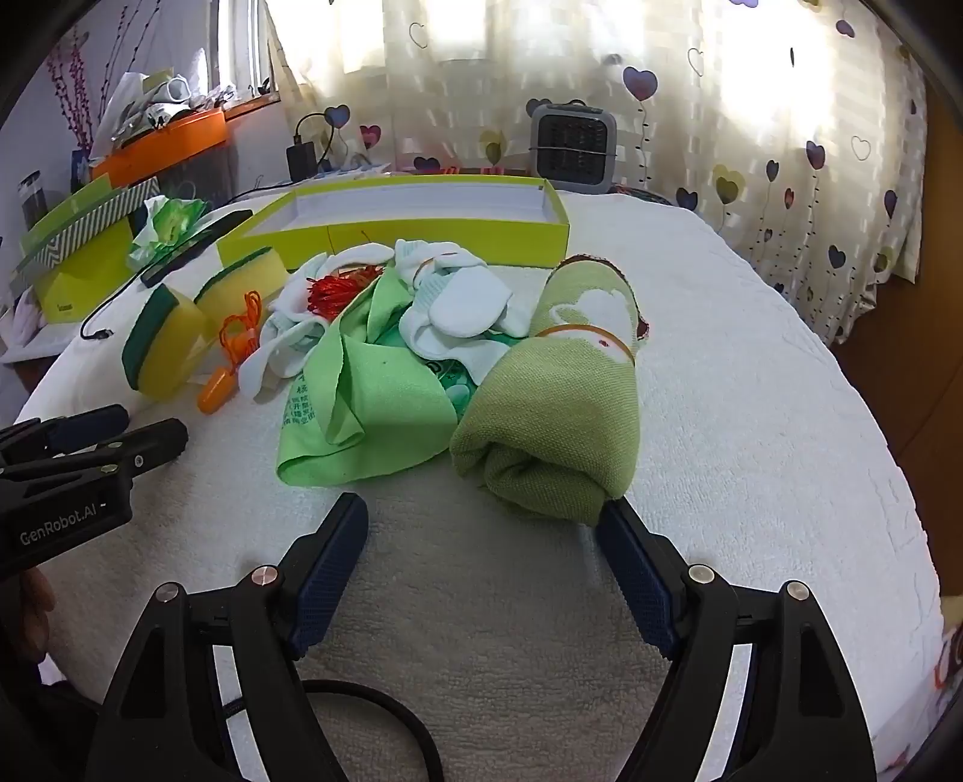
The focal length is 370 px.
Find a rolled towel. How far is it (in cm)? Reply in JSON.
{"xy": [559, 396], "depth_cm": 10.3}
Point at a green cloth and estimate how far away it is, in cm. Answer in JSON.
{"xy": [360, 396], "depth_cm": 12.8}
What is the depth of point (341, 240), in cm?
23.1
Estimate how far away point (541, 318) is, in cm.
13.8
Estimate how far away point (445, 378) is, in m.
0.143
